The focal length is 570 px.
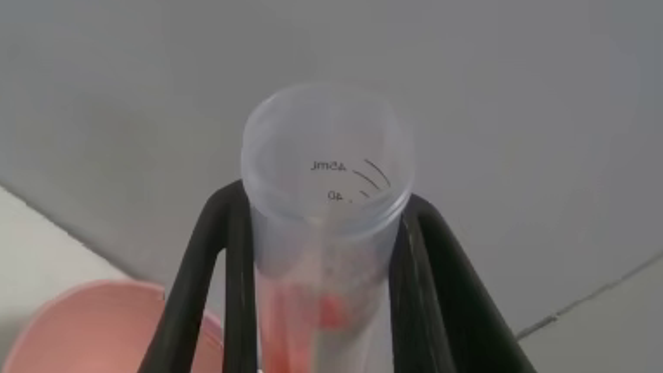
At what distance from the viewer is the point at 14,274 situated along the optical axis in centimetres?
31.9

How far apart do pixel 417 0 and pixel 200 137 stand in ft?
0.454

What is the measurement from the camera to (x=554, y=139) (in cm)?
30.9

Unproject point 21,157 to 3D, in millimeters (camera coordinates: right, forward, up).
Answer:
(-197, 341, 19)

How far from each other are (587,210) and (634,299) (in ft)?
0.243

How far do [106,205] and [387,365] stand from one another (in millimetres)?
229

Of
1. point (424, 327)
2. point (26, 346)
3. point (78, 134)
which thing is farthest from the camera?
point (78, 134)

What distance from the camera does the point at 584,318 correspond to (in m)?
0.368

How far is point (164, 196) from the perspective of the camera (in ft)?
1.140

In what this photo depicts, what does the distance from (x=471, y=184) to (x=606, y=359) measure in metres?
0.165

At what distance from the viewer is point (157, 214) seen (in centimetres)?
35.5

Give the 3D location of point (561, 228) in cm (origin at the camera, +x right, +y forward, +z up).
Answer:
(13.0, 33.6, -2.5)

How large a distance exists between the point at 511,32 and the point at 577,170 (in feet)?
0.284

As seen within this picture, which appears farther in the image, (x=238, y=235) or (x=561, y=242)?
(x=561, y=242)

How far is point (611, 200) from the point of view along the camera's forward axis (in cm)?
32.5

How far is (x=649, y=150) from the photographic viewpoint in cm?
30.8

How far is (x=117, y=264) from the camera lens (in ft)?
1.242

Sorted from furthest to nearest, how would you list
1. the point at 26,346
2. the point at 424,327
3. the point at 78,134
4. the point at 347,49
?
the point at 78,134, the point at 347,49, the point at 26,346, the point at 424,327

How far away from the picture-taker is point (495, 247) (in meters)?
0.346

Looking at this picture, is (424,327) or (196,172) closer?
(424,327)

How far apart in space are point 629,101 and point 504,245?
0.331 ft

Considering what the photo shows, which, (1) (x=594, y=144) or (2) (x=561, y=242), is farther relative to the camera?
(2) (x=561, y=242)

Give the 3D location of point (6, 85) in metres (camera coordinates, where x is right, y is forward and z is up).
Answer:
(-0.192, 0.318, 0.060)
